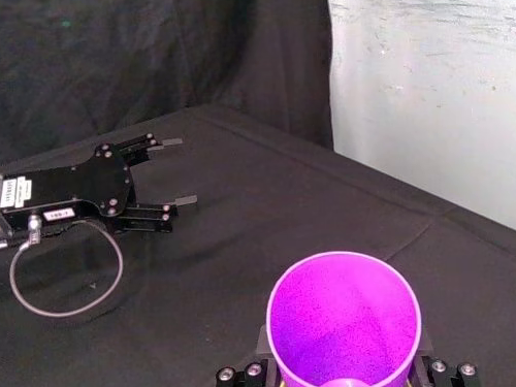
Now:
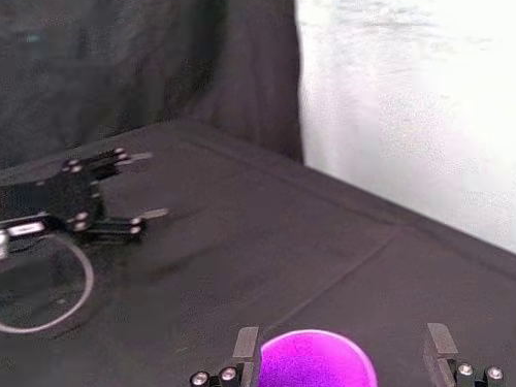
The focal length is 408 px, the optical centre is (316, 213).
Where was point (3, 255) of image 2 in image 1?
[37, 240]
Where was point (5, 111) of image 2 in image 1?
[40, 97]
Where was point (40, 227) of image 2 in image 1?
[72, 213]
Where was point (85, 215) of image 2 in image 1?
[116, 201]
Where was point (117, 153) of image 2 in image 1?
[148, 138]
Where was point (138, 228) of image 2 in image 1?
[169, 215]
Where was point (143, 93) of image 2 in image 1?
[173, 78]
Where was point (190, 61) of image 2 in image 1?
[219, 45]
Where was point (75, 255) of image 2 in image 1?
[107, 241]
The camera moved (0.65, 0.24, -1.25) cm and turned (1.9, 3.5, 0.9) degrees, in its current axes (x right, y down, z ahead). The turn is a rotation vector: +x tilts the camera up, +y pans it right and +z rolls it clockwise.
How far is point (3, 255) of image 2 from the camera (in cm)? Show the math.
Same point in image 1: (37, 240)
Lens distortion: small
Corrected for the turn = (37, 240) rotated by (-1.9, -3.5, -0.9) degrees = (-2, 260)
Shift in x = -2 - 3 = -5 px, too small to triangulate
Depth: about 31.5 cm
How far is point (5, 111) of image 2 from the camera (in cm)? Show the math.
Same point in image 1: (40, 97)
Lens distortion: small
Corrected for the turn = (40, 97) rotated by (-1.9, -3.5, -0.9) degrees = (3, 111)
Shift in x = 3 - 5 = -2 px, too small to triangulate
Depth: about 65.4 cm
